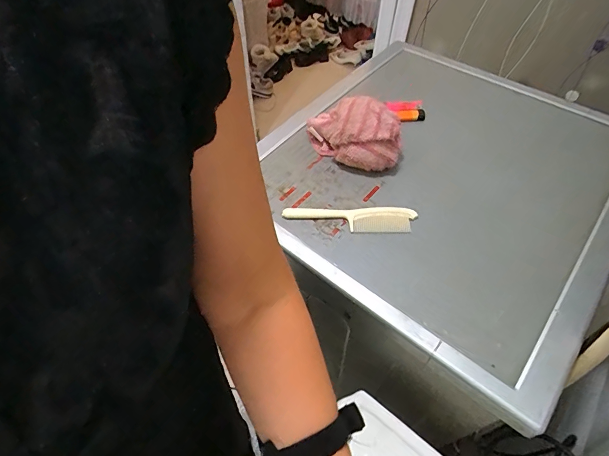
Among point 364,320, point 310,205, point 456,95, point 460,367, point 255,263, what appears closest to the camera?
point 255,263

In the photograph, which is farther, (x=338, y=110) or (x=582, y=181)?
(x=582, y=181)

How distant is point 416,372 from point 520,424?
0.414 ft

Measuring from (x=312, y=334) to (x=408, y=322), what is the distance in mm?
190

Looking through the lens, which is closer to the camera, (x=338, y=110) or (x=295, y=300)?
(x=295, y=300)

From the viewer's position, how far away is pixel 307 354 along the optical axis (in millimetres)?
304

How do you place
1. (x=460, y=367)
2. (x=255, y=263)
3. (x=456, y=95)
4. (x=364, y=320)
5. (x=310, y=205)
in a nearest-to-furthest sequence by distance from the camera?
(x=255, y=263) < (x=460, y=367) < (x=364, y=320) < (x=310, y=205) < (x=456, y=95)

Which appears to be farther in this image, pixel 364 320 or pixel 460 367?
pixel 364 320

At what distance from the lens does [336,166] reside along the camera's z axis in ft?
2.05

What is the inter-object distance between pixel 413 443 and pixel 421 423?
8.7 centimetres

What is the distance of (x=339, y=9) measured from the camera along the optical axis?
233.4 centimetres

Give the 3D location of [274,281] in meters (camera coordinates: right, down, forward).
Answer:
(-0.024, 0.042, 0.296)

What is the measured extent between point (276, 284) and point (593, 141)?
29.39 inches

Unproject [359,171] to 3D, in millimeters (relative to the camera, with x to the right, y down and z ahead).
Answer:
(89, -92, 605)

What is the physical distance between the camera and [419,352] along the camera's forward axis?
0.45 metres

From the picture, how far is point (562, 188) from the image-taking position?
2.947ft

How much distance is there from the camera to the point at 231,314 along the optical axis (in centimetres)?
28.7

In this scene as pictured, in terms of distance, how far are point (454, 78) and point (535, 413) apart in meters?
0.66

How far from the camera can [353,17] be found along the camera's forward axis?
2320mm

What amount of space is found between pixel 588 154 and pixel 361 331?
0.62 meters

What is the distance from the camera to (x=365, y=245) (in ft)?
1.77

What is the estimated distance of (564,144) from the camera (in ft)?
2.54

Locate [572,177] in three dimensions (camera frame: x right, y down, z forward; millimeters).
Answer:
(610, -114, 853)
